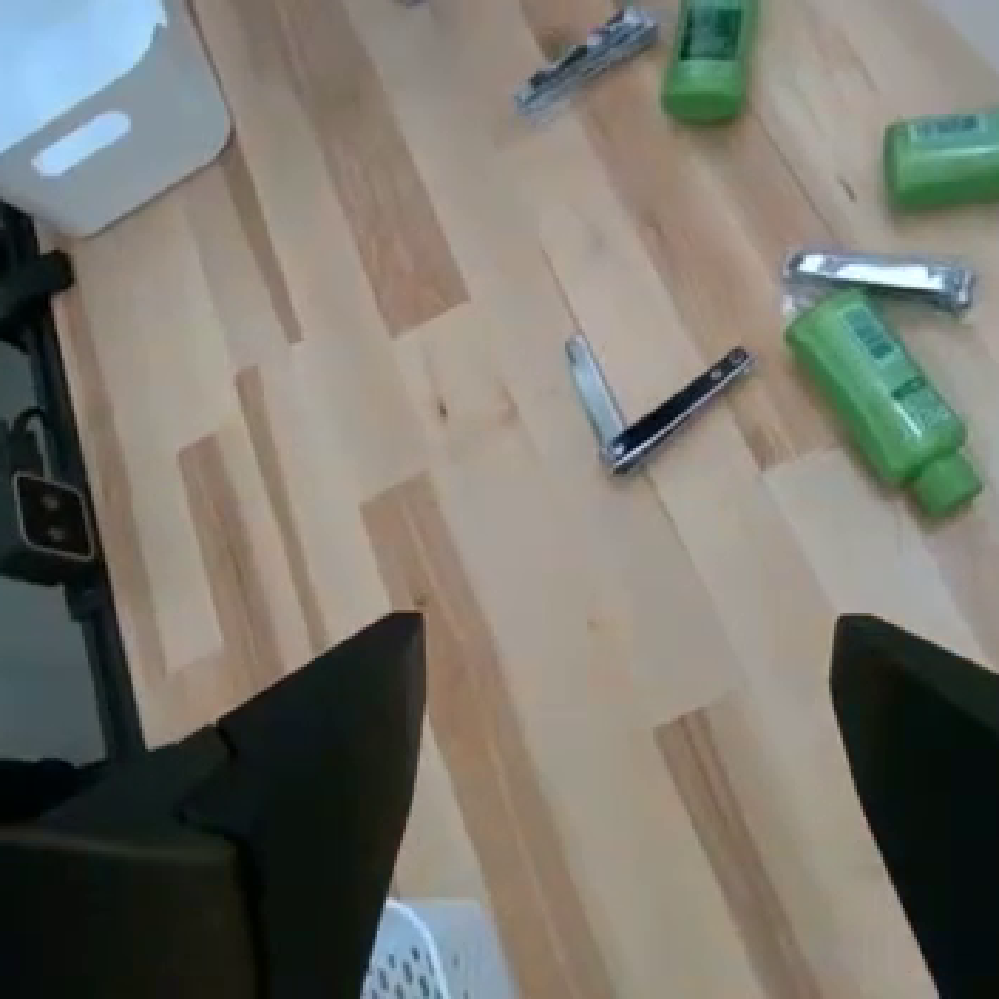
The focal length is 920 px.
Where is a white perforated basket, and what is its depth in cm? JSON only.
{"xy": [438, 957], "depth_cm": 34.2}
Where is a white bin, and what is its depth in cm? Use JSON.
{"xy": [78, 146], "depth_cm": 48.6}
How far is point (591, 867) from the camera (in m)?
0.374
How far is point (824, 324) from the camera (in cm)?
38.2
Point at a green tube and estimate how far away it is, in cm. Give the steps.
Location: (903, 427)
Opposite edges: (813, 309), (963, 505)
Apparent size = sqrt((963 - 813)^2 + (505 - 309)^2) = 247 px
Actual size: about 10.0 cm
Depth = focal length * actual size / apparent size = 920 * 10.0 / 247 = 37.2 cm
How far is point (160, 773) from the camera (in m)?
0.067
